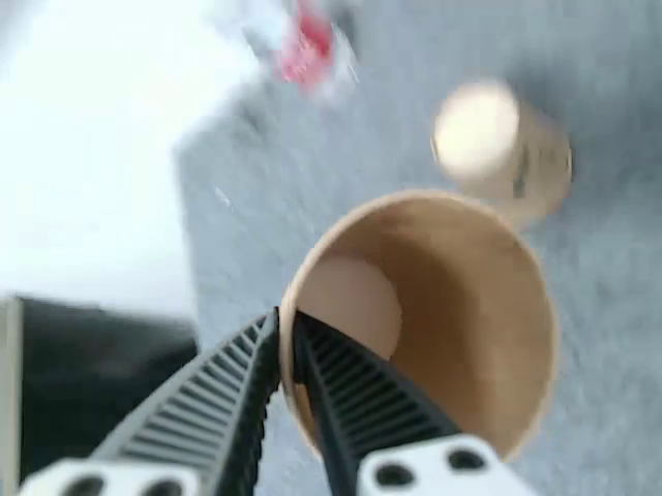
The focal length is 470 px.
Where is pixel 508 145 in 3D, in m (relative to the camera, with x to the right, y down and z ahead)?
(0.111, -0.056, 0.280)

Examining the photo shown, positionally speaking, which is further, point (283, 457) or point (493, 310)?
point (283, 457)

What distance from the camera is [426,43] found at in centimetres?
44.3

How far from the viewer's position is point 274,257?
0.504 metres

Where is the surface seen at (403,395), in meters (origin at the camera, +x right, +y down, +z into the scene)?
(0.017, 0.032, 0.096)

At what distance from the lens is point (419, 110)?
0.437 meters

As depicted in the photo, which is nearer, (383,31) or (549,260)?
(549,260)

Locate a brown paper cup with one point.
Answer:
(445,311)

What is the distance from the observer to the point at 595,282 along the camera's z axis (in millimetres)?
318

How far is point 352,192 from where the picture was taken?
18.29 inches

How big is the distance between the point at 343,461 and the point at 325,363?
0.030 m

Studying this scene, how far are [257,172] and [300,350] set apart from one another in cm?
44.8

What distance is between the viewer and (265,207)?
20.72 inches

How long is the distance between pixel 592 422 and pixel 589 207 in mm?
143

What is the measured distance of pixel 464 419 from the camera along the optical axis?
0.151m

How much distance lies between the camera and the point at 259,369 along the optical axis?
10.5cm

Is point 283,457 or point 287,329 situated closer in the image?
point 287,329

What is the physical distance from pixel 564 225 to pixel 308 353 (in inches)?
11.26
